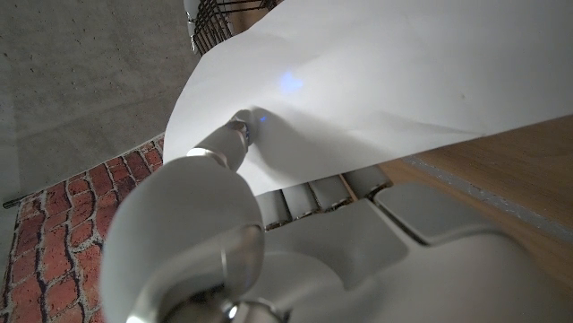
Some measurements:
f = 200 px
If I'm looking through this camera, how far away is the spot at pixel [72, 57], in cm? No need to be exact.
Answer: 67 cm
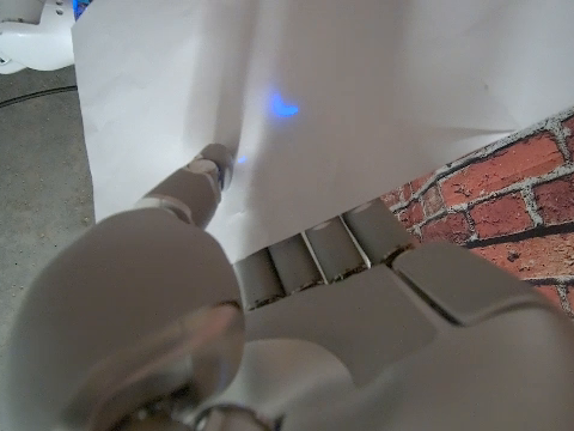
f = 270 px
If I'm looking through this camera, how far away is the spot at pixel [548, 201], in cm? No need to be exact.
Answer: 39 cm
